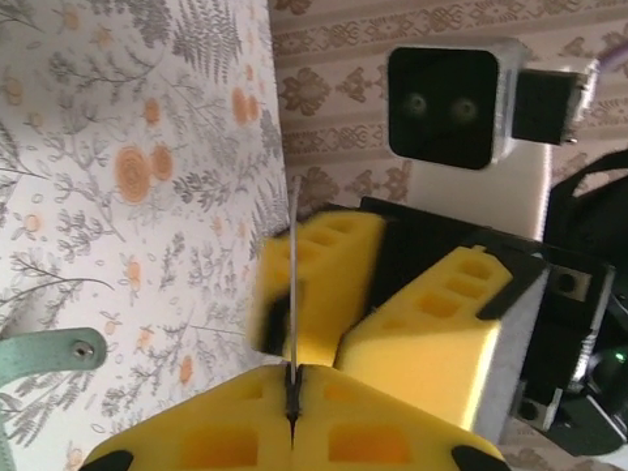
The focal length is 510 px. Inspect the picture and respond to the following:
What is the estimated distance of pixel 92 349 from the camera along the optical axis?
24.8 centimetres

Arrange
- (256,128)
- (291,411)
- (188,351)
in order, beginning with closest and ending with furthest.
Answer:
1. (291,411)
2. (188,351)
3. (256,128)

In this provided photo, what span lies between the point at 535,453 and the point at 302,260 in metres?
0.602

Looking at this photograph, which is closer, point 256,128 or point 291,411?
point 291,411

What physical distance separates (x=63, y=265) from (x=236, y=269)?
242 millimetres

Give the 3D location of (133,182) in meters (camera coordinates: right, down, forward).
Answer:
(-0.124, -0.037, 0.341)

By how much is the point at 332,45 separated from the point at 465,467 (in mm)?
691

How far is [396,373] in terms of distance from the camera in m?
0.119

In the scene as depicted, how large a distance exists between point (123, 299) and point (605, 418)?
0.905ft

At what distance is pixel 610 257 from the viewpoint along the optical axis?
0.721ft

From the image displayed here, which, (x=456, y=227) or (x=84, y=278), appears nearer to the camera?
(x=456, y=227)

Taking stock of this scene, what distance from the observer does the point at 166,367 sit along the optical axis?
37.6cm

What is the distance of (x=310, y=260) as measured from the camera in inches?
5.95

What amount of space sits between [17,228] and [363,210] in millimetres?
173

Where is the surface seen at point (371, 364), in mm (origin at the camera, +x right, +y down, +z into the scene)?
(13, 29, 118)

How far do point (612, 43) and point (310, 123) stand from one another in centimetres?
38.2

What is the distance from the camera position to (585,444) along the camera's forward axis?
0.885ft

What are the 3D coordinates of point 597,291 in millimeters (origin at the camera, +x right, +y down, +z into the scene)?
(91, 18, 171)

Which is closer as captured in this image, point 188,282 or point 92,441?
point 92,441

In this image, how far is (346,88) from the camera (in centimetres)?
69.7

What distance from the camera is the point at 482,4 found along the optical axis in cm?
63.3

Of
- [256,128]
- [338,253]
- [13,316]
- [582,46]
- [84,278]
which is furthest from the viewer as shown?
[582,46]

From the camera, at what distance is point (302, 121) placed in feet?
2.370
